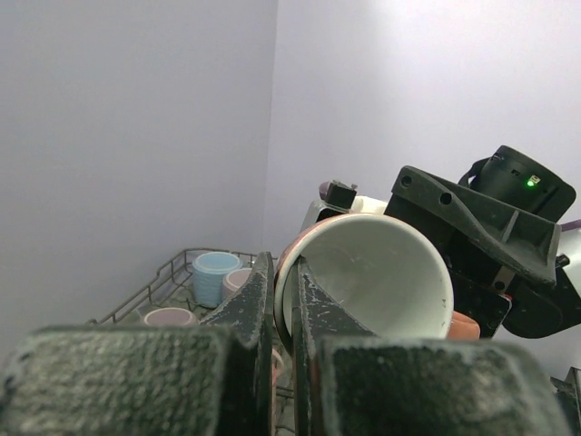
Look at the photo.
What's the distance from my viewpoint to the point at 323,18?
76.3 centimetres
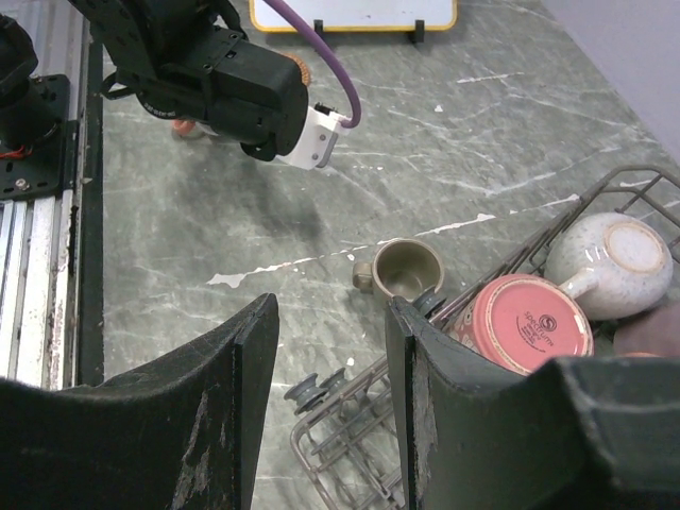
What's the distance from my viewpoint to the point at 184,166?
50.1 centimetres
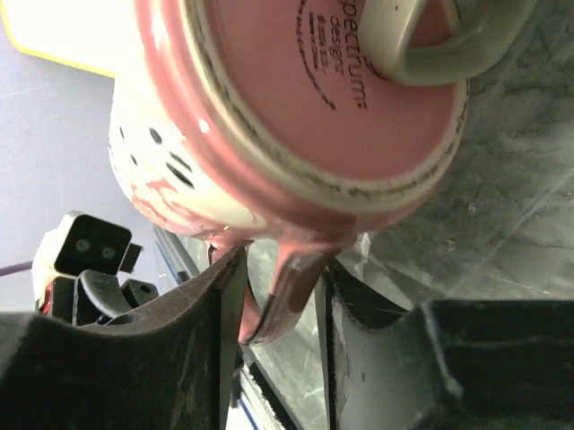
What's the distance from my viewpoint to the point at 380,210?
7.8 centimetres
